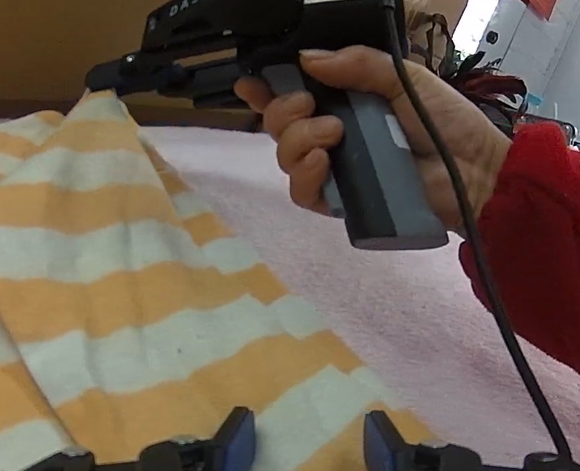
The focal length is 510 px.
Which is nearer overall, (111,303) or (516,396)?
(111,303)

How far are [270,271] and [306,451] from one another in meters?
0.110

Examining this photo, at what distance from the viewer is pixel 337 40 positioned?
23.0 cm

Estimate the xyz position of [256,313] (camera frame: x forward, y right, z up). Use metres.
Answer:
(0.214, -0.014, -0.033)

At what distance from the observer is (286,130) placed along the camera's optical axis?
23.0 centimetres

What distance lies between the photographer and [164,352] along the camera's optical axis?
0.172m

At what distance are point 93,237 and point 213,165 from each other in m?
0.184

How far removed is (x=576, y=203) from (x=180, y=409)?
178 millimetres

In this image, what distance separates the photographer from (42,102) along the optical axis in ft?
1.183

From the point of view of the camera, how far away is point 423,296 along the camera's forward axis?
0.309m

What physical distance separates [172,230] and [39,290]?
0.258 feet

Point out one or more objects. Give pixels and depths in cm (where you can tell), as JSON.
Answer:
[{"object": "orange-and-white striped garment", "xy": [85, 282], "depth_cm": 18.5}, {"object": "cable", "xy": [491, 282]}, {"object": "pink fleecy cover", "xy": [369, 269], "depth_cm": 31.7}]

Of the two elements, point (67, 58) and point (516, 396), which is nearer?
point (516, 396)

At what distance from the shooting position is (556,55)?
3.342 ft

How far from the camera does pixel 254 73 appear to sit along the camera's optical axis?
24.8 centimetres

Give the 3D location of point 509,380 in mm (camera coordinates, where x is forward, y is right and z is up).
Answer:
(255, 122, -78)

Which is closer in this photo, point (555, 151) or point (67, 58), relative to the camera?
point (555, 151)

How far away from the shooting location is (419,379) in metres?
0.230
